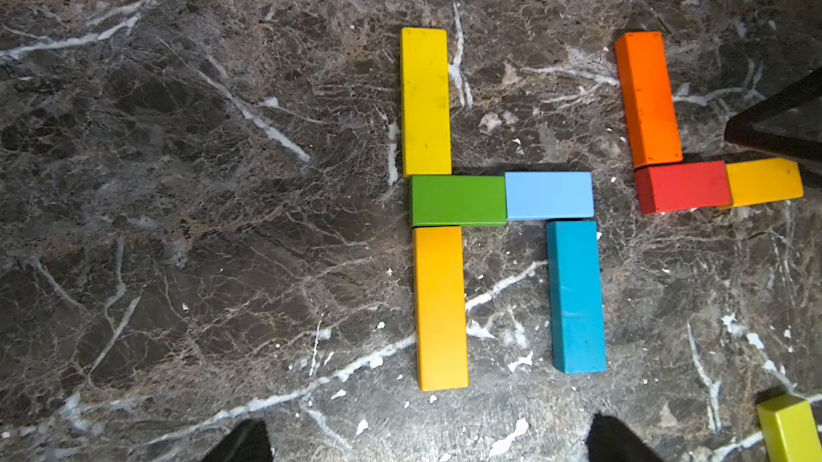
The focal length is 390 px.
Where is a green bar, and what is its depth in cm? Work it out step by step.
Position in the image: (450, 200)
Endpoints: (411, 201), (506, 200)
Apparent span = √((506 - 411)² + (201 - 200)²) = 95 px
Physical span ≈ 6.0 cm
Depth = focal length × physical span / apparent span = 390 × 6.0 / 95 = 24.6 cm
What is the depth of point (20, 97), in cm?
22.5
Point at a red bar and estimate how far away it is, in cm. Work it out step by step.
Position in the image: (683, 185)
Endpoints: (638, 191), (727, 181)
Apparent span = √((727 - 638)² + (191 - 181)²) = 90 px
Physical span ≈ 6.4 cm
Depth = focal length × physical span / apparent span = 390 × 6.4 / 90 = 27.7 cm
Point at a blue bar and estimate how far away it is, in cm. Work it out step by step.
Position in the image: (572, 235)
Endpoints: (551, 298), (601, 295)
Apparent span = √((601 - 551)² + (298 - 295)²) = 50 px
Physical span ≈ 3.2 cm
Depth = focal length × physical span / apparent span = 390 × 3.2 / 50 = 25.0 cm
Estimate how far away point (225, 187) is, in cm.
23.6
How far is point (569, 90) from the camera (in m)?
0.278
